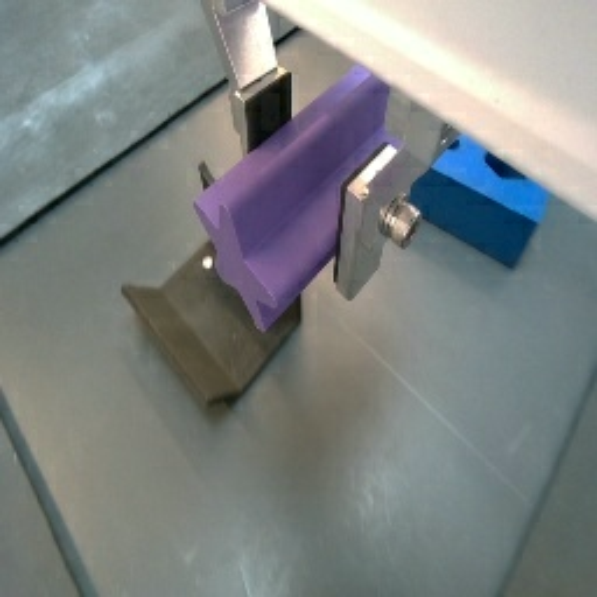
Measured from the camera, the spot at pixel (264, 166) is 12.6 centimeters away.
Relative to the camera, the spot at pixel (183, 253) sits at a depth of 38.0 centimeters.
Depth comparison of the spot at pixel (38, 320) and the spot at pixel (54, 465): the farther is the spot at pixel (38, 320).
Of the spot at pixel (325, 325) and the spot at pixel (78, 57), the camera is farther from the spot at pixel (78, 57).
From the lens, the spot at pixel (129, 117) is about 44.7 centimeters away.
